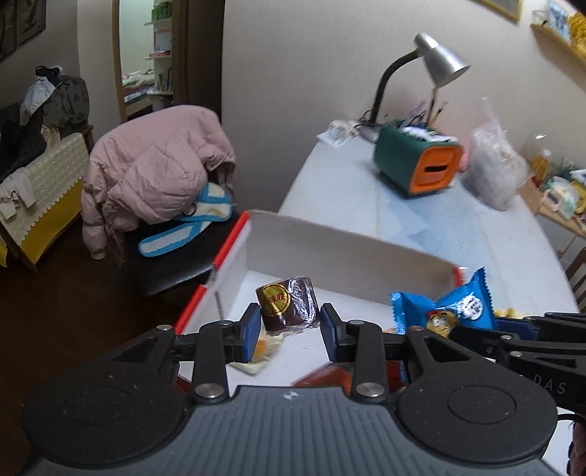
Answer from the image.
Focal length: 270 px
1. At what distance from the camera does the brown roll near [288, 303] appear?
Around 5.7 in
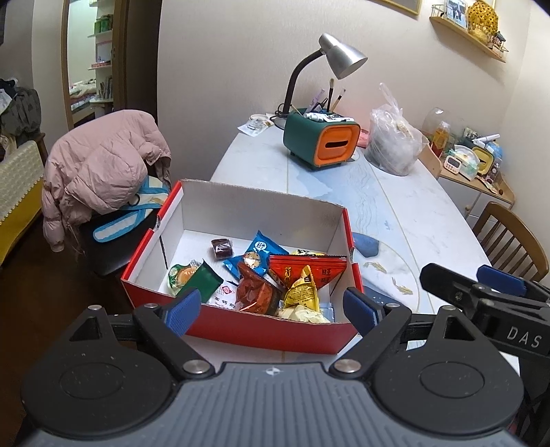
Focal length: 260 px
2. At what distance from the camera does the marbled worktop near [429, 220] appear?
Around 24.5 in
